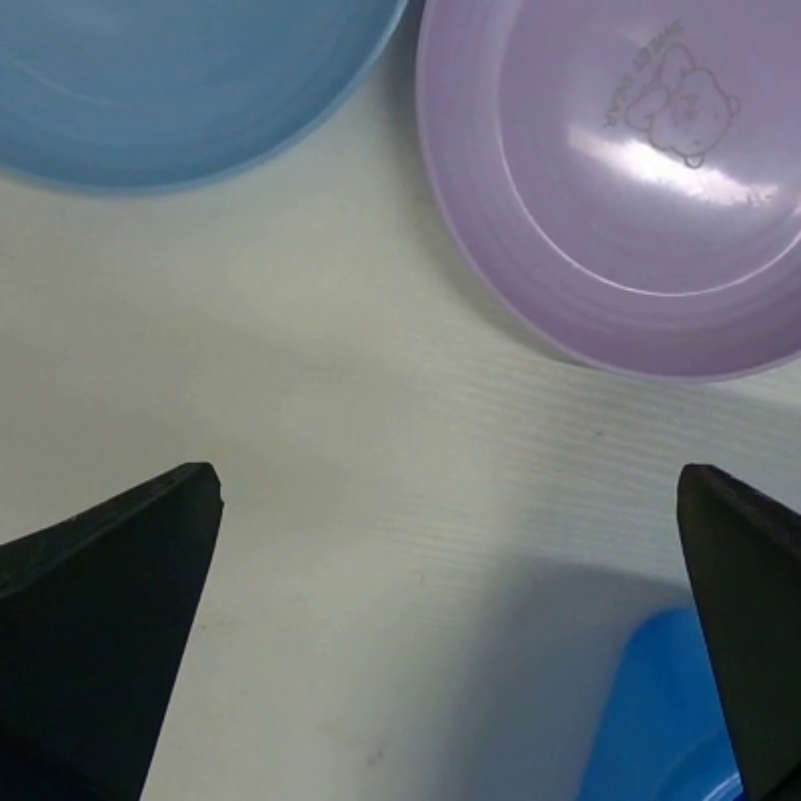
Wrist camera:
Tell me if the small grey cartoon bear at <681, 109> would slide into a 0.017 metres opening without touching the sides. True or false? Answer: False.
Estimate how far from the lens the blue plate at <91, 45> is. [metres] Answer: 0.260 metres.
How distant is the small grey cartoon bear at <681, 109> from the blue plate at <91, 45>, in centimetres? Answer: 20.6 centimetres.
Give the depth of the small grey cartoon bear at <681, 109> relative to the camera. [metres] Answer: 0.286 metres.
